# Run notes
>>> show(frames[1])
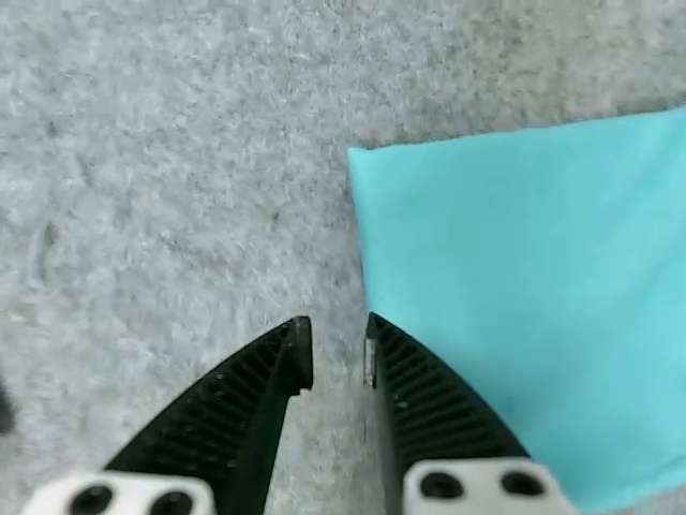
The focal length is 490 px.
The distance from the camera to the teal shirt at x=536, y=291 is 0.187 m.
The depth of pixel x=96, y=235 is 0.173 m.
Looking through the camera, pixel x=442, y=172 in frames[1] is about 0.182 m away.
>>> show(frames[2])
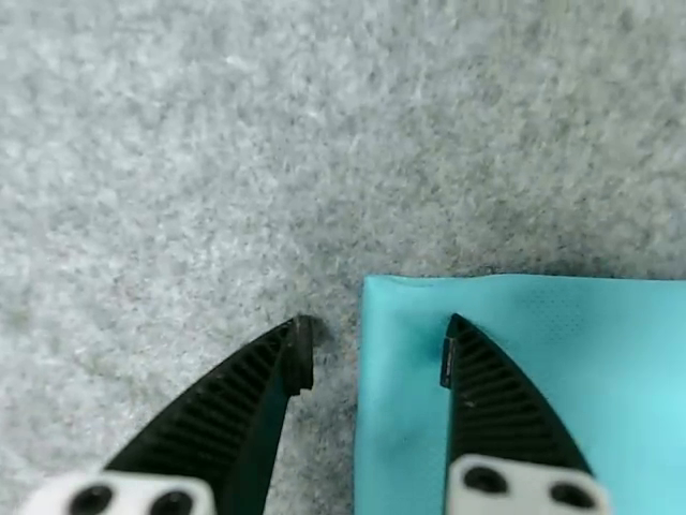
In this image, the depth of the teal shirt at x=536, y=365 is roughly 0.122 m.
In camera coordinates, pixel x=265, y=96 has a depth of 0.104 m.
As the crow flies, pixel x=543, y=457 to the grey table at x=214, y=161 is 0.085 m.
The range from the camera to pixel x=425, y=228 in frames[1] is 0.183 m.
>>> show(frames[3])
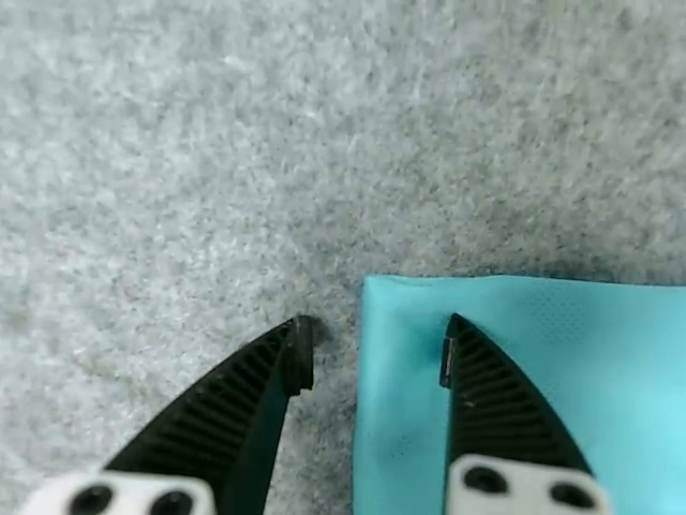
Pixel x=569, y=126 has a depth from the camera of 0.110 m.
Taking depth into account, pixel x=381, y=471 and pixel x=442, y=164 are 0.079 m apart.
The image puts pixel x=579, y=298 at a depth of 0.117 m.
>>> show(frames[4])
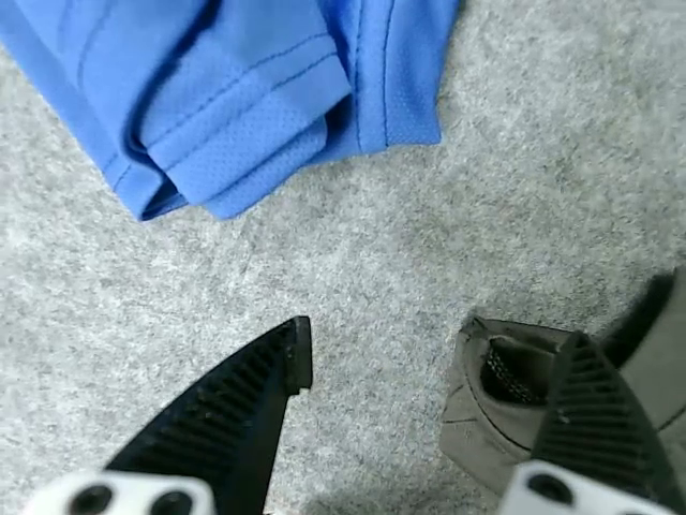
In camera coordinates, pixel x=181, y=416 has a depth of 0.091 m.
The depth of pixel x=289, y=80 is 0.107 m.
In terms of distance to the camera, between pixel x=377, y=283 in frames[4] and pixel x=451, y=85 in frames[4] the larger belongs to pixel x=377, y=283 in frames[4].
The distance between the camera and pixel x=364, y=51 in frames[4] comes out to 0.122 m.
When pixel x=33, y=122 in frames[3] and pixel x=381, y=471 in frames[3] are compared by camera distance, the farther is pixel x=381, y=471 in frames[3].
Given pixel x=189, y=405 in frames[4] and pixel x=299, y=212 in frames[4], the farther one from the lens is pixel x=299, y=212 in frames[4].
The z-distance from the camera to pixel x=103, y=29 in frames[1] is 0.171 m.
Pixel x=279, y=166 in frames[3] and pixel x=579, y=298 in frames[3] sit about 0.078 m from each other.
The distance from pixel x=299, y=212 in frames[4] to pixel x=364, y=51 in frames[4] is 0.056 m.
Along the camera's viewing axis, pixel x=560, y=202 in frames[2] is 0.117 m out.
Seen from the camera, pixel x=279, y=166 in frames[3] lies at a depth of 0.109 m.
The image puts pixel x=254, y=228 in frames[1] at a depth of 0.179 m.
